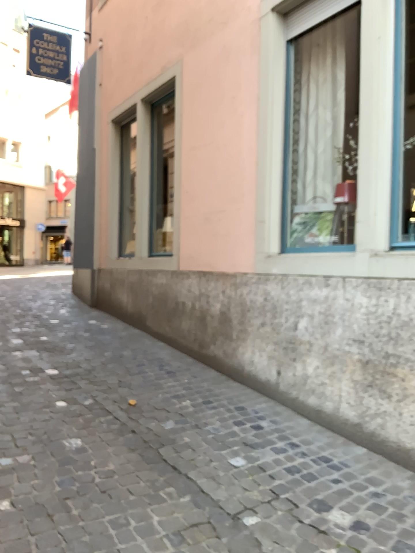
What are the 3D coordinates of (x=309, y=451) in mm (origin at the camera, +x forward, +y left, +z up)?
(2816, -609, -1069)

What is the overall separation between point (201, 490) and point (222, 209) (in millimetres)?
2703

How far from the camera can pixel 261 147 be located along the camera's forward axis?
4.04 metres

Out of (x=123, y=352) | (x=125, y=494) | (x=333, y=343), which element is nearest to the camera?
(x=125, y=494)

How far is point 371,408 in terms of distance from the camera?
290 centimetres

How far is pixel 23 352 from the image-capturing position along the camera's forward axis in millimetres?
4469

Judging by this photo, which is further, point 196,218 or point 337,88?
point 196,218

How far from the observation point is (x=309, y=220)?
389cm

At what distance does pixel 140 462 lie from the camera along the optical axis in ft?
8.54

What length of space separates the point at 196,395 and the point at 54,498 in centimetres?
163

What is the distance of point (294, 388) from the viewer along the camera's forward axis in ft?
11.5

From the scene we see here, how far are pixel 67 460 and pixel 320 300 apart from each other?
193 centimetres

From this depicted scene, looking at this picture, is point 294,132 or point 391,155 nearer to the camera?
point 391,155

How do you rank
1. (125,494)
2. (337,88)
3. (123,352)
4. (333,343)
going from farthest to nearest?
(123,352)
(337,88)
(333,343)
(125,494)

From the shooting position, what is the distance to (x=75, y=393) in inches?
140

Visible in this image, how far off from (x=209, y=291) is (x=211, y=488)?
7.67 feet

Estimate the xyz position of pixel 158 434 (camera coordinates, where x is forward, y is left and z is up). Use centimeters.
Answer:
(297, 32, -102)

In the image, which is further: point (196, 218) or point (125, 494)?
point (196, 218)

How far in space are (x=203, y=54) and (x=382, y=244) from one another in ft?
9.70

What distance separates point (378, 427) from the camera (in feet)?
9.34

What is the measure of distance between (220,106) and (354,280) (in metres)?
2.36

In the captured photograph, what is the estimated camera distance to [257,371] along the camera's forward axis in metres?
3.88

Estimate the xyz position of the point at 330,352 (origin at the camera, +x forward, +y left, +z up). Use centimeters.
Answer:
(321, -84, -53)
